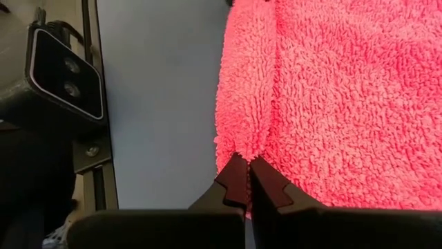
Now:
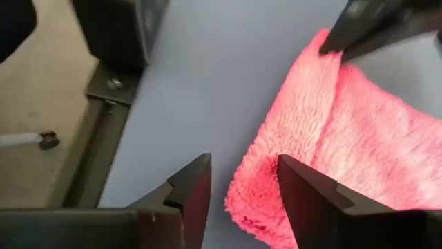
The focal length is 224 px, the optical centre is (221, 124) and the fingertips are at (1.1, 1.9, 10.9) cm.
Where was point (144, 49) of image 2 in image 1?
[87, 111]
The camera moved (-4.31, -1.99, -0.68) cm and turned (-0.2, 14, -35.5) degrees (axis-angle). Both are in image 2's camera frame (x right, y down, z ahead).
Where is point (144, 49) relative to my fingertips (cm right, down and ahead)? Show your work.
Same point in image 1: (87, 111)
Lens distortion: small
Without the rotation = (87, 111) rotated by (0.2, -14, 35.5) degrees = (44, -1)
Parallax in x = 44 − 144 = -100 px
Pixels from centre = 44 − 221 = -177 px
Depth = (focal length × move right − pixels from centre × move ahead) / parallax = (224 × (-4.31) − (-177) × (-0.68)) / (-100) = (-965.44 − 120.36) / (-100) = -1085.8 / (-100) = 10.9 cm
Right of the camera = (x − centre x) × depth / focal length = (144 − 221) × 10.9 / 224 = -3.7 cm
Down from the camera = (y − centre y) × depth / focal length = (49 − 124) × 10.9 / 224 = -3.6 cm
From the fingertips = (right, down, depth) − fingertips = (-3.7, -3.6, 10.9) − (1.1, 1.9, 10.9) = (-4.8, -5.5, 0.0) cm
Is that point where the fingertips would close? no
